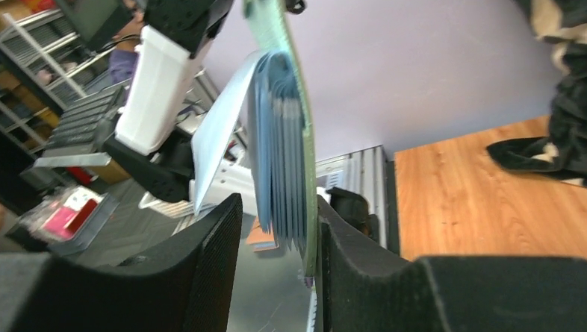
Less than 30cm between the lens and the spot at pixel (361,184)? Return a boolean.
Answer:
False
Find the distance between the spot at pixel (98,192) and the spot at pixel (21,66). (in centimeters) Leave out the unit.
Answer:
162.1
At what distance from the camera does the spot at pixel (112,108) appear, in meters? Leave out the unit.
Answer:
0.542
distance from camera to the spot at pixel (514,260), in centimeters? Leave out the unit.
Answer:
3.4
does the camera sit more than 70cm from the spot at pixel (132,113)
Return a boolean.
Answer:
False
